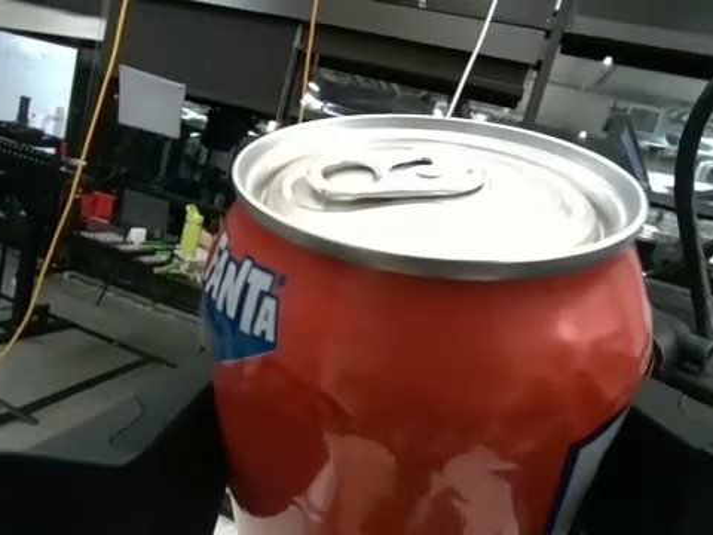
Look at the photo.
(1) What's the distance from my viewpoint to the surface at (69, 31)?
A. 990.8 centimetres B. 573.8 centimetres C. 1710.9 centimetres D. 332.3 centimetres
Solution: D
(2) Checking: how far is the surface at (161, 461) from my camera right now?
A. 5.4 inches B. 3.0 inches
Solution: B
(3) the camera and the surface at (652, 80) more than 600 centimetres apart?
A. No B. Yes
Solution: A
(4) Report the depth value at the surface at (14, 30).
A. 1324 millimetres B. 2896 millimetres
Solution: B
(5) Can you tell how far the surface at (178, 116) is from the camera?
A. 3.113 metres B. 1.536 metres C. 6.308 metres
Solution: A
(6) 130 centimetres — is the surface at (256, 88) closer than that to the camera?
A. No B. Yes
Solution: A
